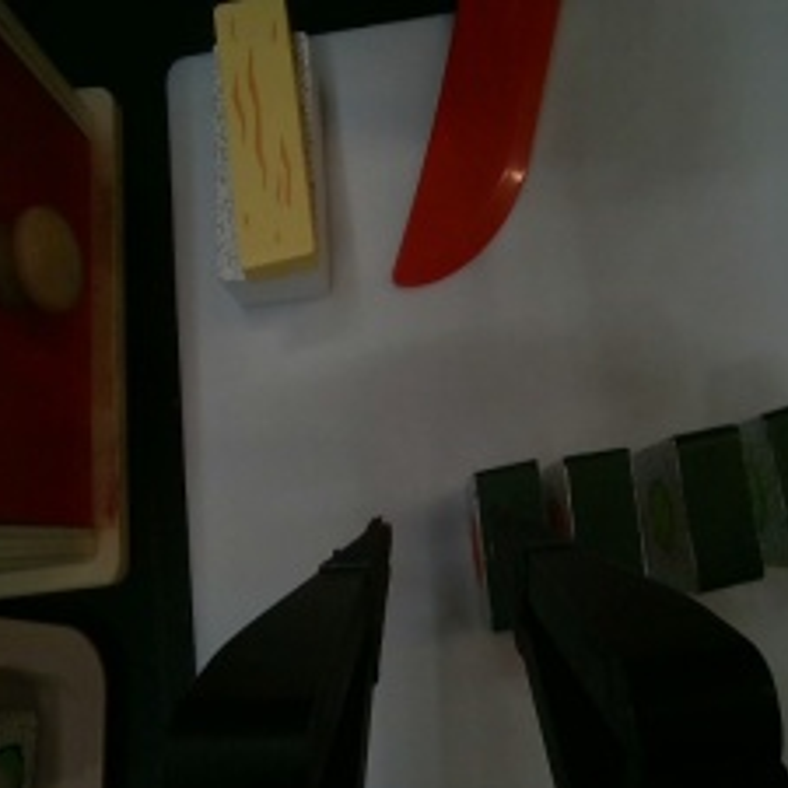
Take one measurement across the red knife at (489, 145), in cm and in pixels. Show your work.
Actual size ≈ 3.9 cm
Edges: (432, 131), (530, 156)
Apparent size = √((530 − 432)² + (156 − 131)²) = 101 px
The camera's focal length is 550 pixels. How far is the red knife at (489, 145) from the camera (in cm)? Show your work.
Depth = focal length × actual size / apparent size = 550 × 3.9 / 101 = 21.2 cm
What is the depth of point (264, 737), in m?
0.070
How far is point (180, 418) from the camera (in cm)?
21.0
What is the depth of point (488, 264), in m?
0.210
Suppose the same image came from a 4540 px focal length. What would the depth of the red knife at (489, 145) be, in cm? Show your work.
Depth = focal length × actual size / apparent size = 4540 × 3.9 / 101 = 175.3 cm
